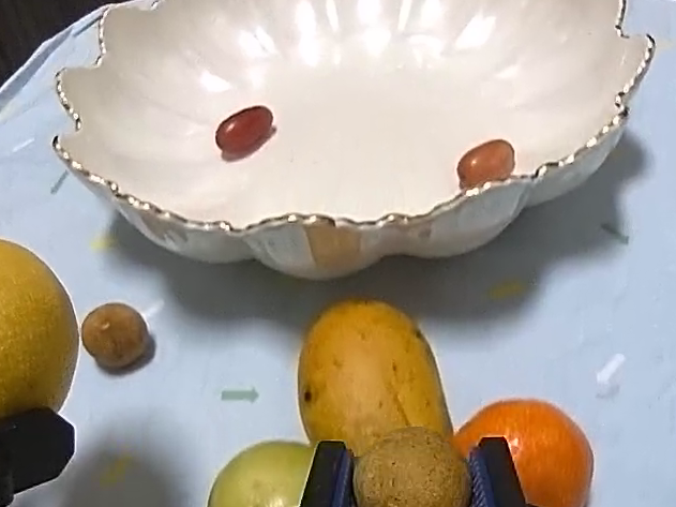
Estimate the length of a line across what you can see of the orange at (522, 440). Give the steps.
True span ≈ 4.0 cm
Edges: (479, 410), (590, 488)
Apparent span = √((590 − 479)² + (488 − 410)²) = 136 px
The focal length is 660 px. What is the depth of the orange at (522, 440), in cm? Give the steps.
Depth = focal length × true span / apparent span = 660 × 4.0 / 136 = 19.4 cm
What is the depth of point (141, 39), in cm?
33.3
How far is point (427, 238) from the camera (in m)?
0.228
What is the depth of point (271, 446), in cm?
18.7
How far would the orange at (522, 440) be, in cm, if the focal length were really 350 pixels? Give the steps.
Depth = focal length × true span / apparent span = 350 × 4.0 / 136 = 10.3 cm
